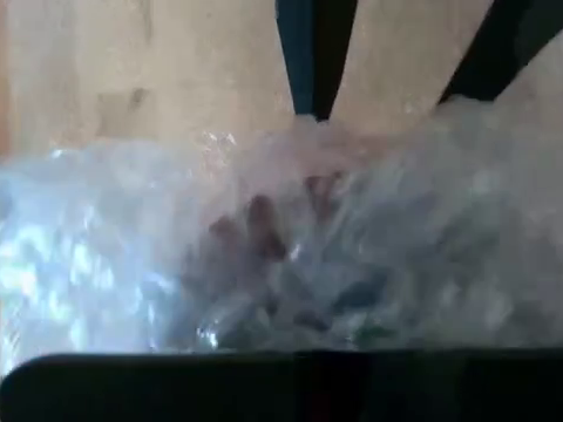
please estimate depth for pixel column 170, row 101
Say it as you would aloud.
nineteen centimetres
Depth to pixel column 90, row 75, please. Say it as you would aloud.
twenty centimetres
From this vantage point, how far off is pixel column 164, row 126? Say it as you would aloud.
nineteen centimetres
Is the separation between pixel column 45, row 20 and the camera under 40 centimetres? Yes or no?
yes
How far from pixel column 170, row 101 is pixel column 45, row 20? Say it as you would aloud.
nine centimetres
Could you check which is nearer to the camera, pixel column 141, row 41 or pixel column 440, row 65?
pixel column 440, row 65
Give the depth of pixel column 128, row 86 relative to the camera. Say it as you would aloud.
nineteen centimetres
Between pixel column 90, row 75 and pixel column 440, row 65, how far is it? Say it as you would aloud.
seventeen centimetres
